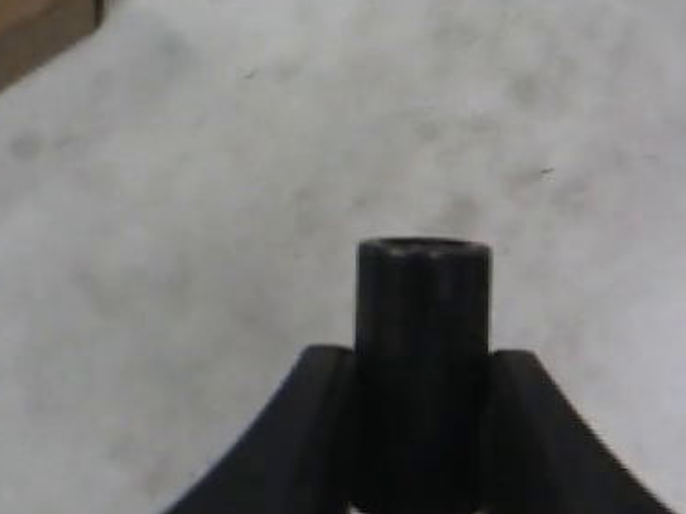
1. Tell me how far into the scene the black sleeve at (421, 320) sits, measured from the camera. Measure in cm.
11.2
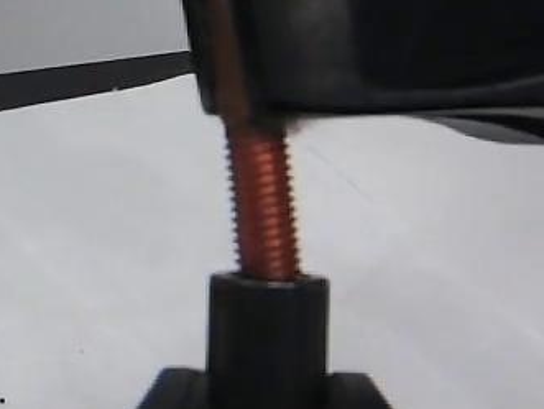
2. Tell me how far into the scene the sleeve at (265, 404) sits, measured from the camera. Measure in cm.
11.0
